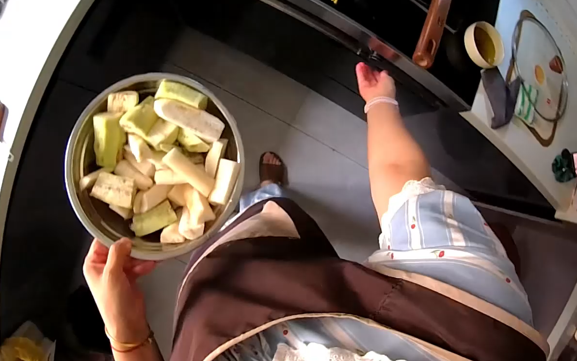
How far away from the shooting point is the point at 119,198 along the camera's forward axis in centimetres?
31.9

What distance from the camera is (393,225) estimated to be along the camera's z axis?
29.7 cm

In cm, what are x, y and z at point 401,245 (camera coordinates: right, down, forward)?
(10.9, 6.3, 27.2)

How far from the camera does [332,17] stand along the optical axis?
1.997 ft

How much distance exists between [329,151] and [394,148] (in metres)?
0.921

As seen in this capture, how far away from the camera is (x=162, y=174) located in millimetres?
359

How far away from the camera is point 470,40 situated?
1.723ft

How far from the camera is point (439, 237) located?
0.234 metres

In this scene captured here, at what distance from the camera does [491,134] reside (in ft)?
2.027

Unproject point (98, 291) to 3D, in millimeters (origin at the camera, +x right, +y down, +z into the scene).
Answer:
(-211, 127, 269)

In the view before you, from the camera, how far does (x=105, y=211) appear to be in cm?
36.1

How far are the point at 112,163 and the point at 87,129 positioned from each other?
0.059m

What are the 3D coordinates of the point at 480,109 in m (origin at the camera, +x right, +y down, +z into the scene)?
(0.462, -0.164, 0.595)

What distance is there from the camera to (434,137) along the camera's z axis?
141.4cm

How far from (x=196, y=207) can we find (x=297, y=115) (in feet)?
3.231
